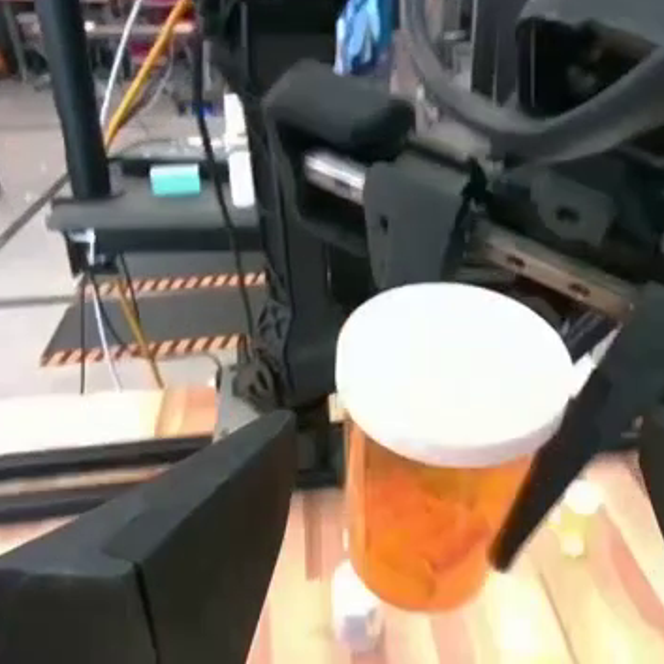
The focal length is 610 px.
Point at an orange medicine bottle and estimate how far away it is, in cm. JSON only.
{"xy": [454, 363], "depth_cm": 11.5}
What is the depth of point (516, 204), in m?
0.17
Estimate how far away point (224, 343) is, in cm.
222.8
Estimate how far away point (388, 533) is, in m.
0.12
